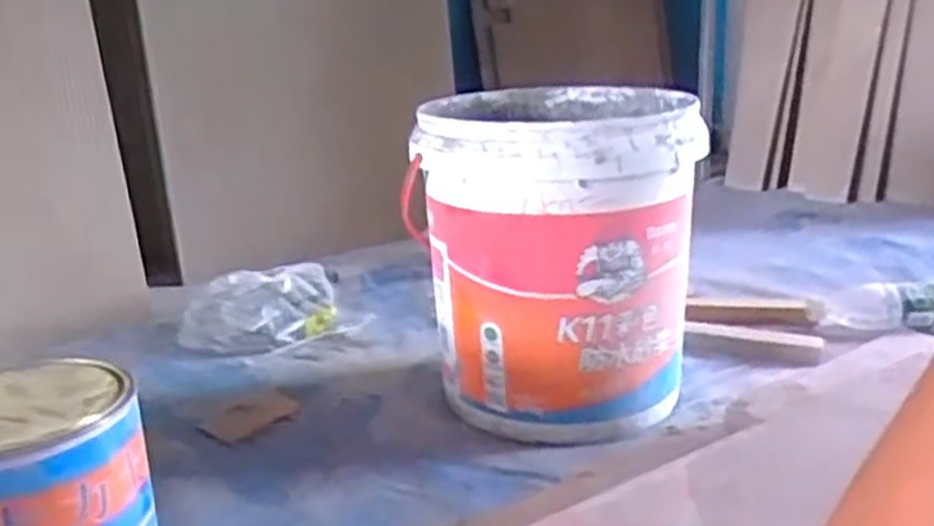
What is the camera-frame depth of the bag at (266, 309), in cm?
130.4
